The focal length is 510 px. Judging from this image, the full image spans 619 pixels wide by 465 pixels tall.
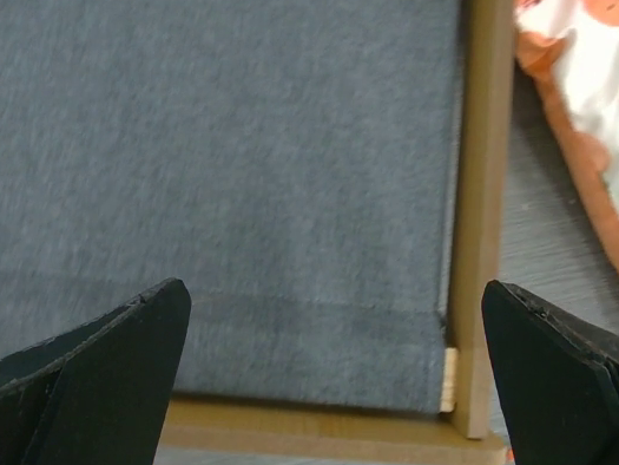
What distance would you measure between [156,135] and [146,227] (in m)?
0.05

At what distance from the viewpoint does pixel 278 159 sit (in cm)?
26.5

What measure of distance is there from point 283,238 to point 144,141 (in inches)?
3.38

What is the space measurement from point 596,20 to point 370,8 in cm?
12.1

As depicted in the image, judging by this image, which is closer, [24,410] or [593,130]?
[24,410]

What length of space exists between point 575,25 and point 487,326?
0.20 m

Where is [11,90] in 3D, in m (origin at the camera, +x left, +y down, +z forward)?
(0.148, -0.071, 0.265)

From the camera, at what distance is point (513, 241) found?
1.109ft

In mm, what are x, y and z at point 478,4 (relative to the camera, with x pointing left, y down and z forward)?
(-91, -123, 265)

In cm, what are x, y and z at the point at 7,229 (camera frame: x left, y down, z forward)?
(14.6, -0.2, 25.8)

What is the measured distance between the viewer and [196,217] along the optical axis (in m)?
0.26

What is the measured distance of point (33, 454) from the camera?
0.08 m

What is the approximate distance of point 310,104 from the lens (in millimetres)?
268

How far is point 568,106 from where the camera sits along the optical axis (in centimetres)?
27.8

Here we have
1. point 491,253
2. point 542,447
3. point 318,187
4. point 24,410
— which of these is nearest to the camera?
point 24,410

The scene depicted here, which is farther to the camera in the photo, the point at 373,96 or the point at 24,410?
the point at 373,96

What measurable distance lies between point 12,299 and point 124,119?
0.10 meters

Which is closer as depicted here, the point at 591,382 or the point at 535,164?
the point at 591,382

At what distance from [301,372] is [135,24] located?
0.20 metres

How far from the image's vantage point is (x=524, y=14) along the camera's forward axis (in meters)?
0.26

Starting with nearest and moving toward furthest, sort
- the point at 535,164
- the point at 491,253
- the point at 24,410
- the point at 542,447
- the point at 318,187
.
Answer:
the point at 24,410, the point at 542,447, the point at 491,253, the point at 318,187, the point at 535,164

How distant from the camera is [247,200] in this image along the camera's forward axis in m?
0.26

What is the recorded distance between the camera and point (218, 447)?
223 millimetres
